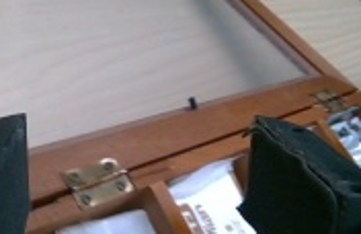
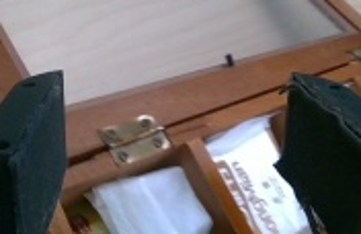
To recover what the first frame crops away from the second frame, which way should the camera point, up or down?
down

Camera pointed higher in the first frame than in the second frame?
yes

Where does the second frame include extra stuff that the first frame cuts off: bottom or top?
bottom

